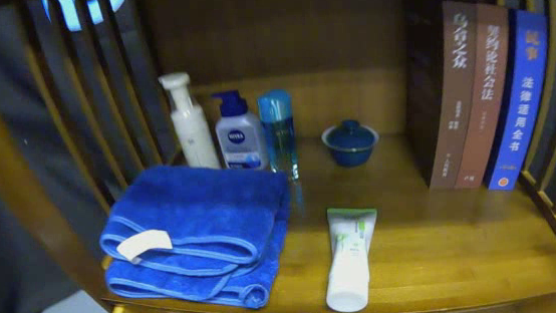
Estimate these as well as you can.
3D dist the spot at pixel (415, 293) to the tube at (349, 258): 7.5 centimetres
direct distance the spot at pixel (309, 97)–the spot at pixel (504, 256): 37.1 centimetres
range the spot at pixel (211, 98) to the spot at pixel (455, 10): 38.5 centimetres
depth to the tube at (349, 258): 29.1 centimetres
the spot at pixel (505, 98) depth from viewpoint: 30.0 centimetres
